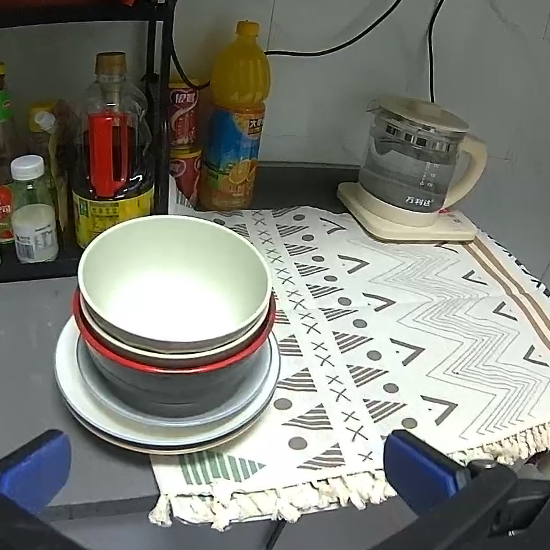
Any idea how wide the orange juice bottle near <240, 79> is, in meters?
about 0.070 m
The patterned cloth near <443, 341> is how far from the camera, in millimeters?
about 537 mm
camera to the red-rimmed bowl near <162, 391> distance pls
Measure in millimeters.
about 347 mm
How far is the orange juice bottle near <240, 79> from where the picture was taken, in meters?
about 0.573 m
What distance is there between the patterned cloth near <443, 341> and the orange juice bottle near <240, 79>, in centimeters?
about 42.4 cm
